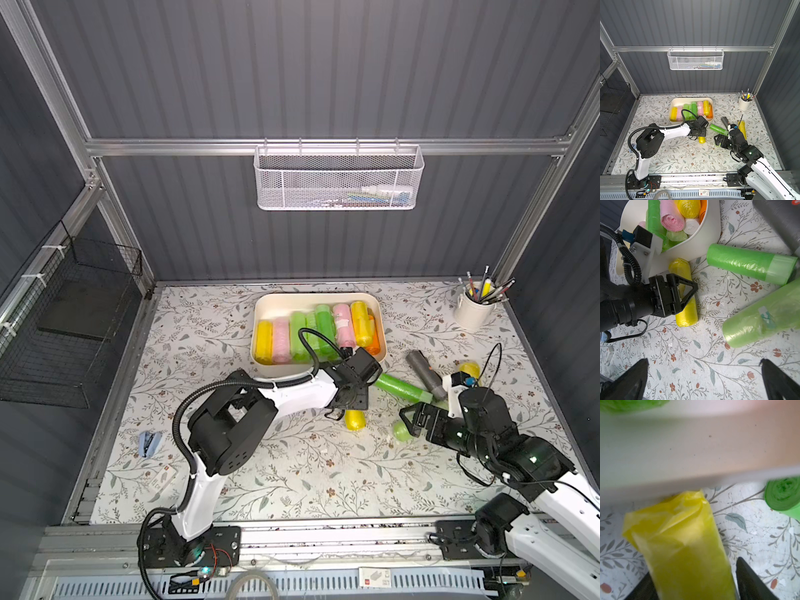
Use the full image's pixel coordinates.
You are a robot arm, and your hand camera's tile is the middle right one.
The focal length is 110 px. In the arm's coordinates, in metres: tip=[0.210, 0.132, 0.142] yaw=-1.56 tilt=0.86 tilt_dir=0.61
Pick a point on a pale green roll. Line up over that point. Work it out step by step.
Pale green roll: pixel (782, 307)
Spot straight below the gripper: (741, 348)
Offset right in the picture ≈ 0.059 m
Offset up in the picture ≈ 0.051 m
Picture right, in the arm's axes = (cos(yaw), sin(yaw)) = (cos(-1.56), sin(-1.56)) = (0.011, -1.000)
Picture up, in the arm's axes = (-sin(yaw), cos(yaw)) = (1.000, 0.011)
Move = offset right × picture right + offset up × picture up = 0.059 × (0.011, -1.000) + 0.051 × (1.000, 0.011) = (0.052, -0.058) m
Goal = tip + move = (0.210, 0.132) + (0.052, -0.058) = (0.262, 0.074) m
Distance to move = √(0.052² + (-0.058)²) = 0.078 m
Lined up already (within 0.02 m)? 0.078 ≥ 0.02, so no
